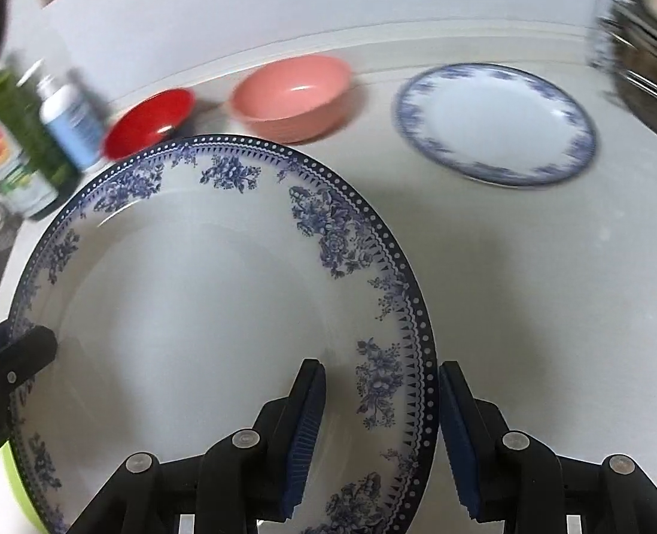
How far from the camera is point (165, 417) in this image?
0.425ft

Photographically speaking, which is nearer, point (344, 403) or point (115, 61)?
point (344, 403)

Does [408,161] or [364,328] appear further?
[408,161]

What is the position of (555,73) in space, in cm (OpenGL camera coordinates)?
(28.5, 25.6, -36.2)

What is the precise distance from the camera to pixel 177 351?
0.465 feet

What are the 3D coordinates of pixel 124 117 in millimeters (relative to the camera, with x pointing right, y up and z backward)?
(-241, 169, -352)

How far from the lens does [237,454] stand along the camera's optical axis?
2.76 inches

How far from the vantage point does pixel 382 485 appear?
0.096m

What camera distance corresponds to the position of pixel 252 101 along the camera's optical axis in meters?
0.356

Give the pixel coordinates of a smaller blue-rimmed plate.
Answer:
[497, 123]

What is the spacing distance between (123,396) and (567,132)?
1.349ft

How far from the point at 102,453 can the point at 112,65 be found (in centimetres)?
44.1

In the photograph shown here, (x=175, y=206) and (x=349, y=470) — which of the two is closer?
(x=349, y=470)

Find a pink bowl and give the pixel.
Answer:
[294, 96]

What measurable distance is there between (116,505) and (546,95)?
0.460m

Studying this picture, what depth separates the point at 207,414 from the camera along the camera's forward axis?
0.127 m

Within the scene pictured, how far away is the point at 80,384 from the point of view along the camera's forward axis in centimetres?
13.4

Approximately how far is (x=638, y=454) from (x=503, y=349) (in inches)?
4.89

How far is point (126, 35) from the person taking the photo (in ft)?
1.067
